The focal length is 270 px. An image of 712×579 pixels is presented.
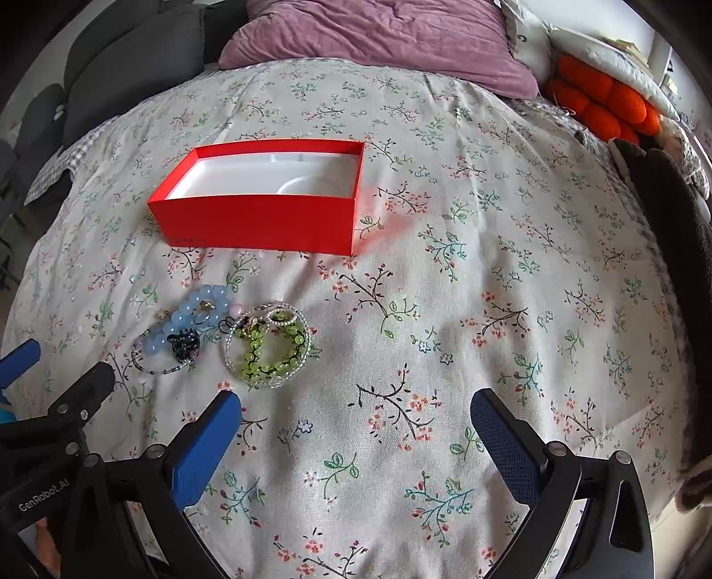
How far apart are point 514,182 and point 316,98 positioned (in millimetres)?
312

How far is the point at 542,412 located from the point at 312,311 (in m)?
0.183

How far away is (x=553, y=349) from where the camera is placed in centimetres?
18.1

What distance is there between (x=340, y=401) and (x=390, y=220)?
16.3cm

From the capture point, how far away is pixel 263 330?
0.188 m

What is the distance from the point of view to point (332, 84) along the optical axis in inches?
12.95

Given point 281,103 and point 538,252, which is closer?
point 538,252

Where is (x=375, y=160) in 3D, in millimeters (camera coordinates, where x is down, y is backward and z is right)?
(-174, -277, 21)

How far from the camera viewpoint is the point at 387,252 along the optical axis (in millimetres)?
215

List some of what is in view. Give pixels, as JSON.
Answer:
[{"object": "bright orange knobbly cushion", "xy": [603, 113]}]

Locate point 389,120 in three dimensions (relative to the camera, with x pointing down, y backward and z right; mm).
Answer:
(-271, -316, 45)

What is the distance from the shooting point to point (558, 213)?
0.852 ft

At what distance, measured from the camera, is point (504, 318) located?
195 mm

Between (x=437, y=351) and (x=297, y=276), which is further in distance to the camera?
(x=297, y=276)

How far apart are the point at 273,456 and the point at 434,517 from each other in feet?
0.355

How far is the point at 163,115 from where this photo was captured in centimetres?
32.5

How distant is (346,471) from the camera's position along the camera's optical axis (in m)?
0.144

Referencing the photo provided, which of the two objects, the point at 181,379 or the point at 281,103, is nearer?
the point at 181,379
